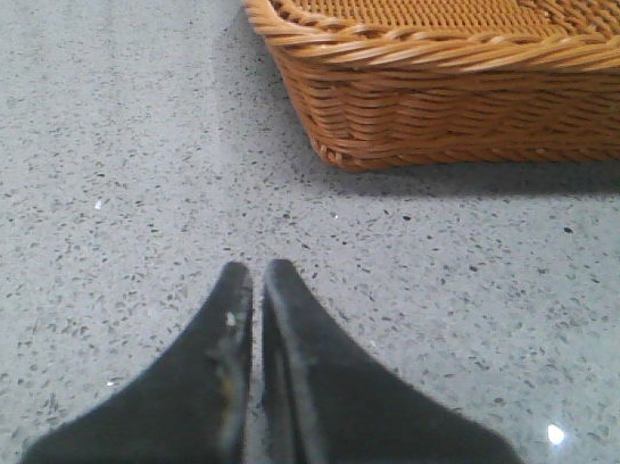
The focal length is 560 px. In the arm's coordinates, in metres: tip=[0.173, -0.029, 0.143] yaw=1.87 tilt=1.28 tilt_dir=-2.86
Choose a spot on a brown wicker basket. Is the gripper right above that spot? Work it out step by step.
Brown wicker basket: pixel (438, 55)
Spot straight below the gripper: (239, 425)
Error right in the image ≈ 0.053 m
Error up in the image ≈ 0.084 m
Image right, in the arm's axes = (cos(yaw), sin(yaw)) = (cos(1.87), sin(1.87)) = (-0.295, 0.956)
Image up, in the arm's axes = (-sin(yaw), cos(yaw)) = (-0.956, -0.295)
Move = error right * image right + error up * image up = 0.053 * (-0.295, 0.956) + 0.084 * (-0.956, -0.295) = (-0.096, 0.026) m
Target = tip + move = (0.173, -0.029) + (-0.096, 0.026) = (0.077, -0.003) m
Length of the move = sqrt((-0.096)^2 + 0.026^2) = 0.099 m
Lined up (within 0.02 m)? 0.099 >= 0.02, so no
